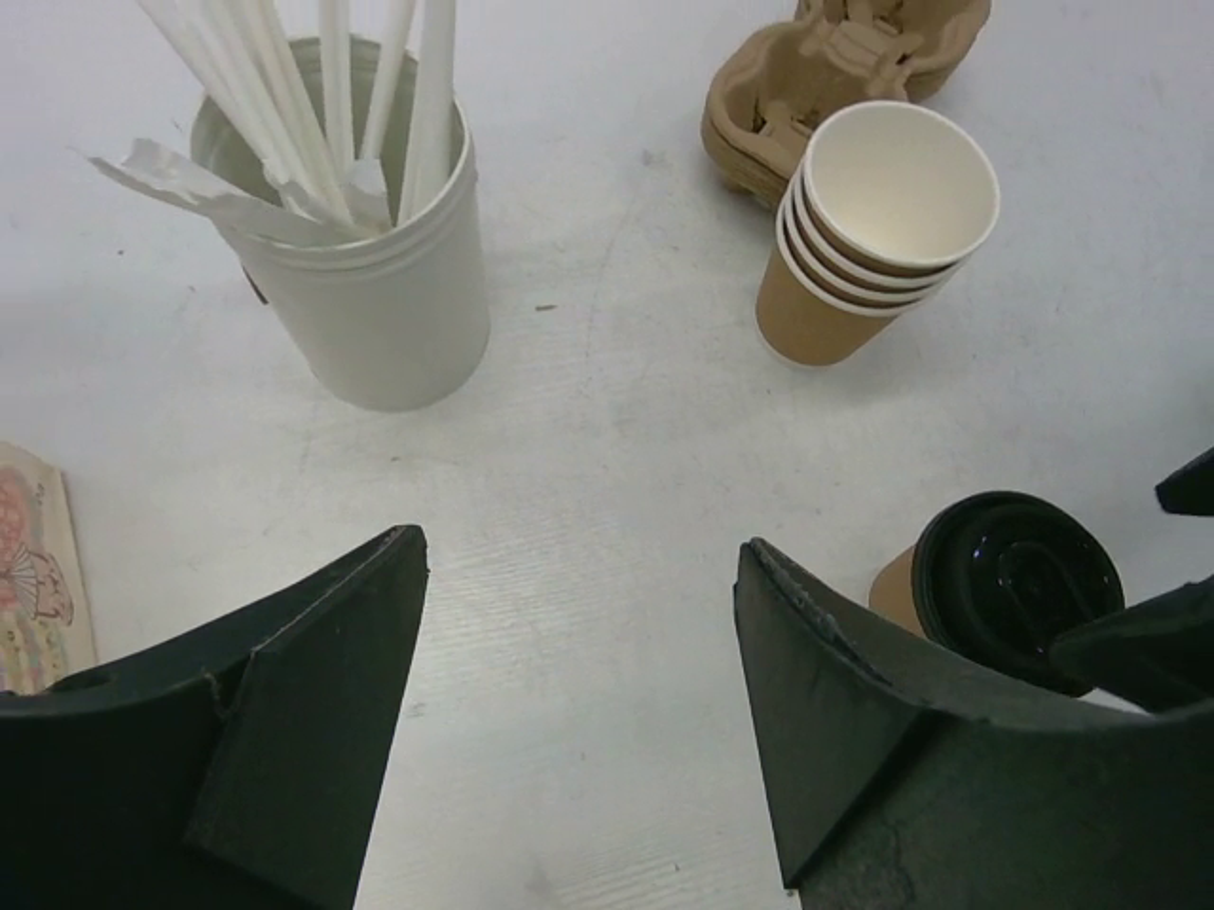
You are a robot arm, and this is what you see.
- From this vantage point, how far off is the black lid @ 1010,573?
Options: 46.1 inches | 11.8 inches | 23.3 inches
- 11.8 inches
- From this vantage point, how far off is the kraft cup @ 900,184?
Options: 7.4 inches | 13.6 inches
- 13.6 inches
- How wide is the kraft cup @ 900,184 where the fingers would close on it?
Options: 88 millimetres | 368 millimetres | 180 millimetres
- 88 millimetres
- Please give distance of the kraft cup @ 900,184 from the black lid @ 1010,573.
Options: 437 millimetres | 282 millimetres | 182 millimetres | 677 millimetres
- 182 millimetres
